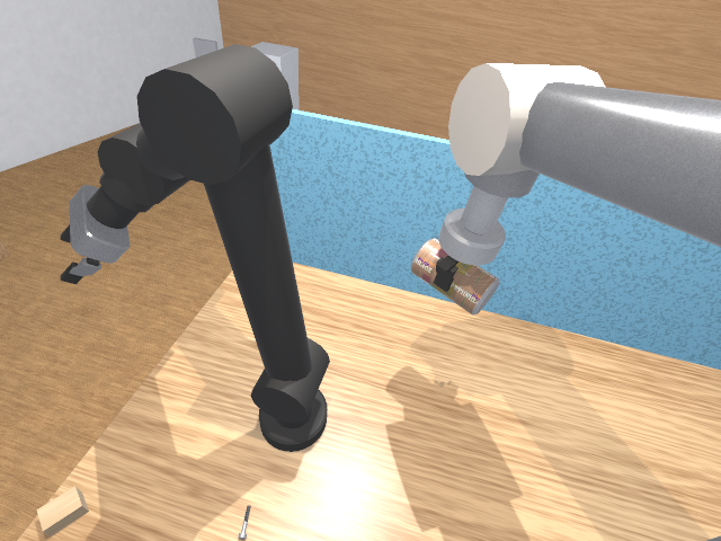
Input: How far apart, point to point, are the can at [464, 282] and pixel [79, 507]?
A: 1059 mm
B: 3031 mm
C: 626 mm
D: 1792 mm
Output: C: 626 mm
Input: Estimate, in the real 3D scene, the distance from the block at [62, 511] to pixel [269, 437].
A: 286 mm
B: 156 mm
Output: A: 286 mm
Input: How much farther into the scene does pixel [371, 263] lie than the can at [464, 282]?
A: 133 mm
B: 241 mm
C: 436 mm
D: 73 mm
Output: C: 436 mm
Input: How far does the camera sit from pixel [589, 189]?
A: 142 mm
B: 66 mm
C: 307 mm
Output: C: 307 mm
